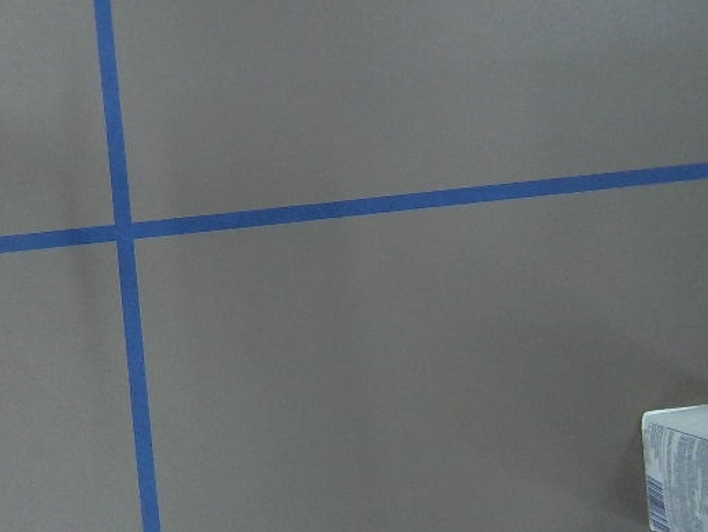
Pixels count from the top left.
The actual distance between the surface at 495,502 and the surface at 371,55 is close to 284mm.
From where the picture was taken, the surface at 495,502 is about 380mm away.
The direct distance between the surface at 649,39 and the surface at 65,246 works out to 386mm.
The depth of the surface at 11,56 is 391mm.
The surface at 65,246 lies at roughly 381mm from the camera.
